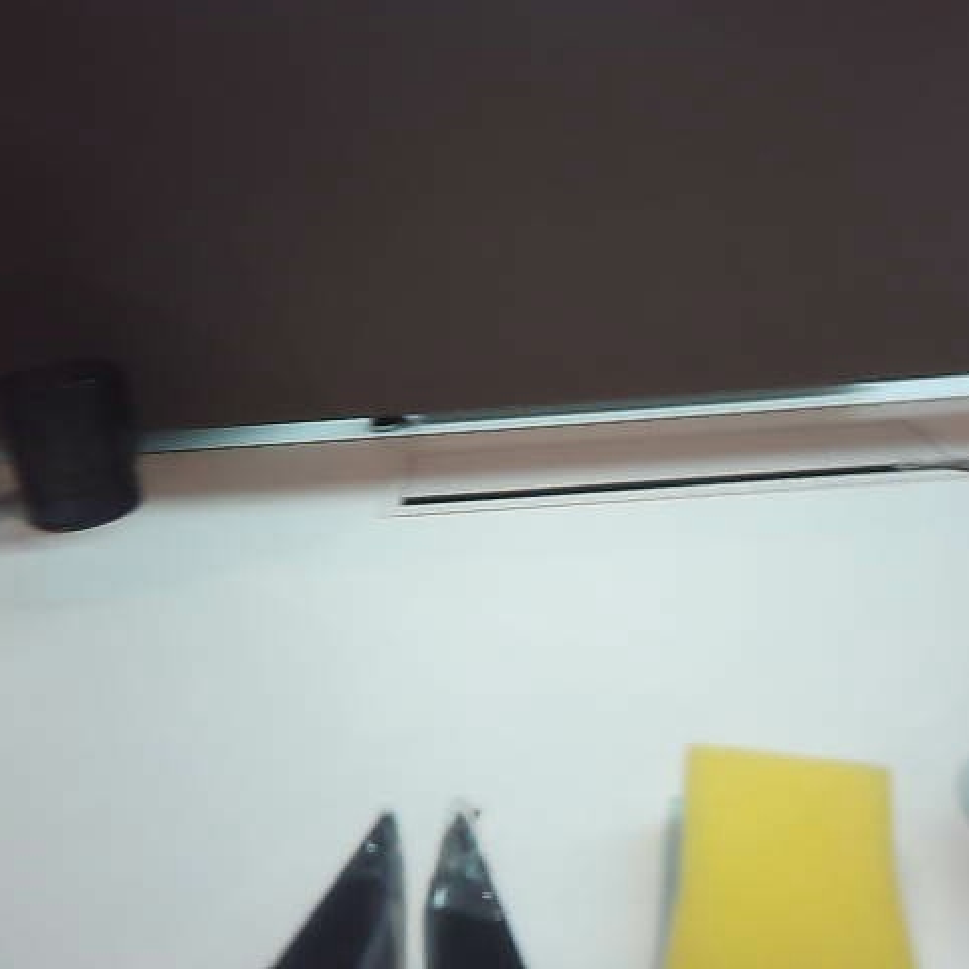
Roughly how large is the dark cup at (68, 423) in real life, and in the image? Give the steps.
Real size ~ 10.8 cm
Opposite edges: (54, 366), (94, 525)
Size in pixels = sqrt((94 - 54)**2 + (525 - 366)**2) = 164 px
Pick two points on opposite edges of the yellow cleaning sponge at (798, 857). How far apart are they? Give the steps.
Real size ~ 6.2 cm
Opposite edges: (683, 857), (891, 857)
Size in pixels = 891 - 683 = 208 px
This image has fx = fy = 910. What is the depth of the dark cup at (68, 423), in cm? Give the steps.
Depth = focal length * real size / size in pixels = 910 * 10.8 / 164 = 59.9 cm
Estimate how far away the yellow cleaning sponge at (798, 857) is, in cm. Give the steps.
Depth = focal length * real size / size in pixels = 910 * 6.2 / 208 = 27.1 cm
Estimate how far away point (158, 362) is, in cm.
70.1
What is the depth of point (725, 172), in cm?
64.4
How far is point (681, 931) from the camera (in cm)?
25.9
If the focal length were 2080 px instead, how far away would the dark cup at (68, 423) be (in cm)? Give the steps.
Depth = focal length * real size / size in pixels = 2080 * 10.8 / 164 = 137.0 cm
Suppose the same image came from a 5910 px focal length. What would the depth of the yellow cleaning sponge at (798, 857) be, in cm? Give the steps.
Depth = focal length * real size / size in pixels = 5910 * 6.2 / 208 = 176.2 cm
